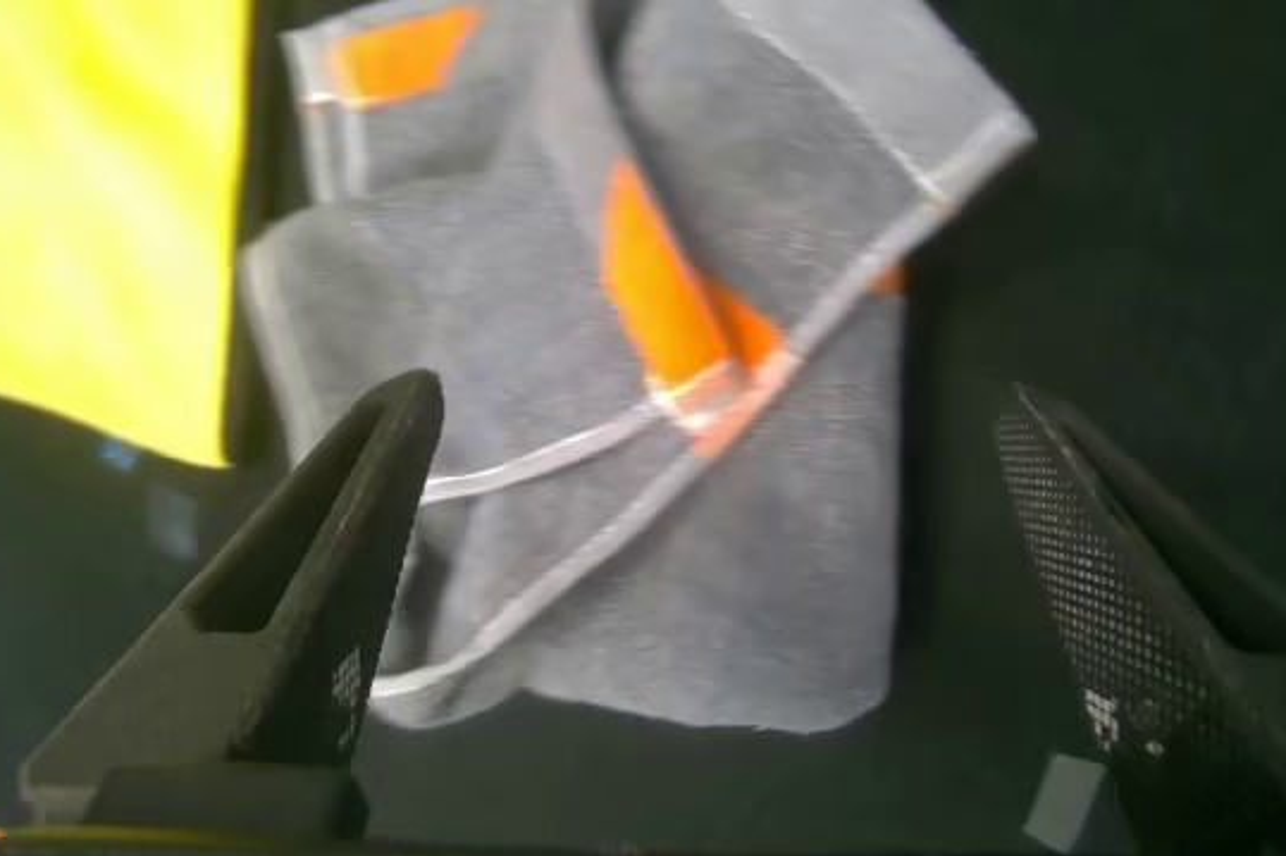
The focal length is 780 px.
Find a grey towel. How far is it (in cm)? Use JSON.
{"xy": [643, 311], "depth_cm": 17.4}
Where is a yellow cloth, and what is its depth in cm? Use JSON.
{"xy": [65, 96], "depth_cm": 26.3}
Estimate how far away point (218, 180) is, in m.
0.251
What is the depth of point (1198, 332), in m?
0.192
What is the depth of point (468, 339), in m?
0.208
